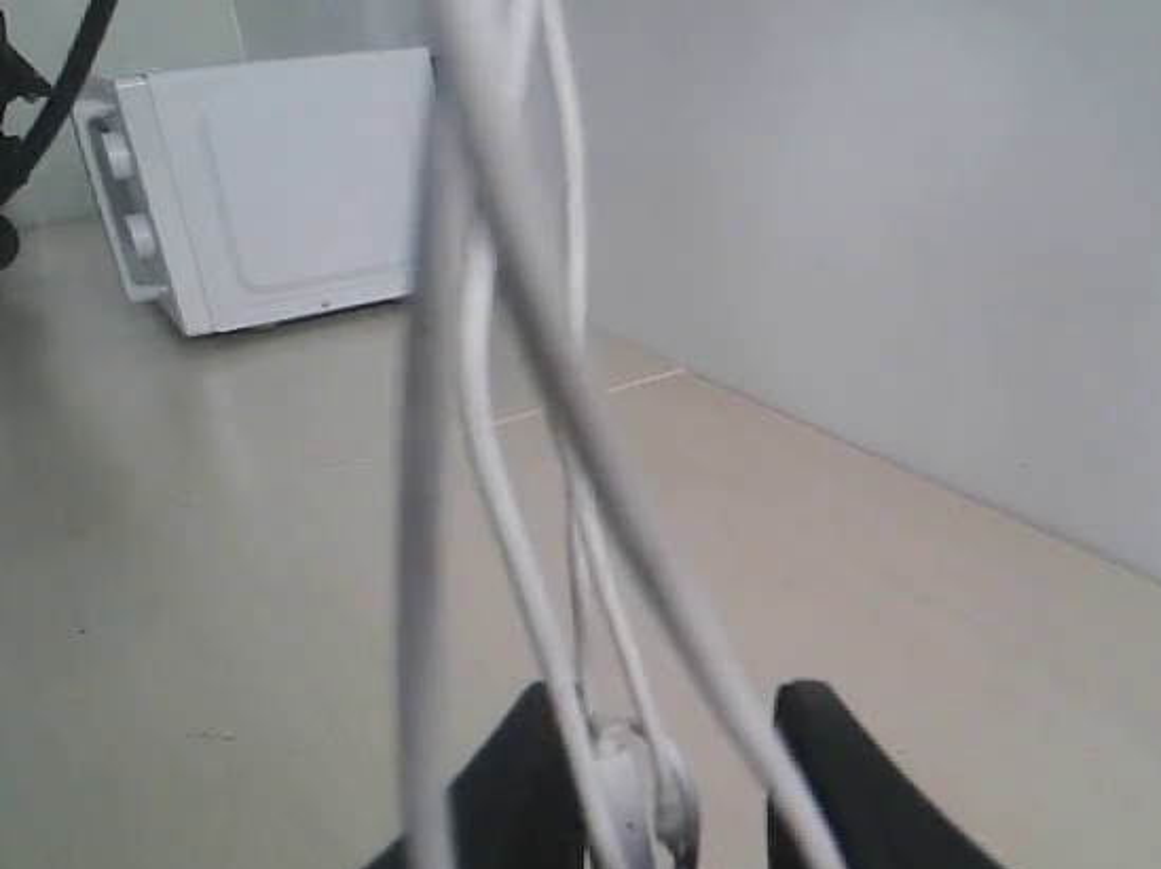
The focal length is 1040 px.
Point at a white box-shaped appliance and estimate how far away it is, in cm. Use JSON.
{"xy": [278, 182], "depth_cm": 103.2}
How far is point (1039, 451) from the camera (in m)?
0.575
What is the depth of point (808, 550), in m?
0.594
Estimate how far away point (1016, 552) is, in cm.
57.7
